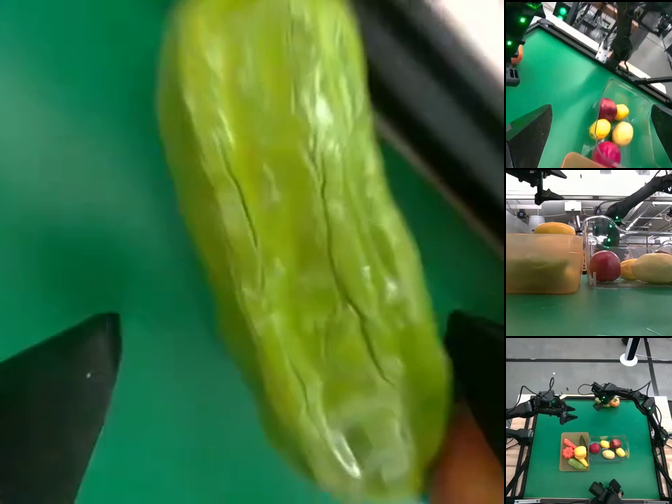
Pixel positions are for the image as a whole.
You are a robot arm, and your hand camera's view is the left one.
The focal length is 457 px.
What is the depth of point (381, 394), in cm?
8.9
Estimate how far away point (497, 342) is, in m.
0.088
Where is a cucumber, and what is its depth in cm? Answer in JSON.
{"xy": [304, 239], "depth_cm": 8.2}
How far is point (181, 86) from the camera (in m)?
0.080
